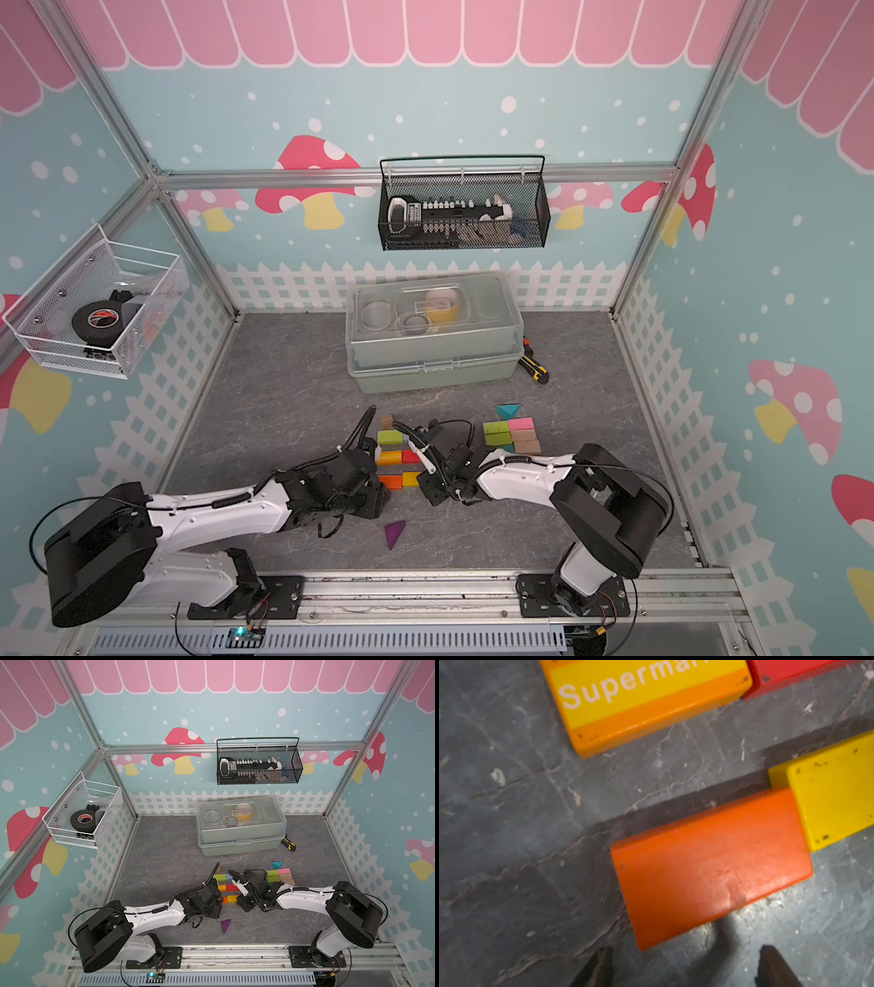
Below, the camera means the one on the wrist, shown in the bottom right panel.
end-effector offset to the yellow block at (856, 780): right 61 mm, up 46 mm, forward 34 mm
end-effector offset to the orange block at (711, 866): right 9 mm, up 31 mm, forward 9 mm
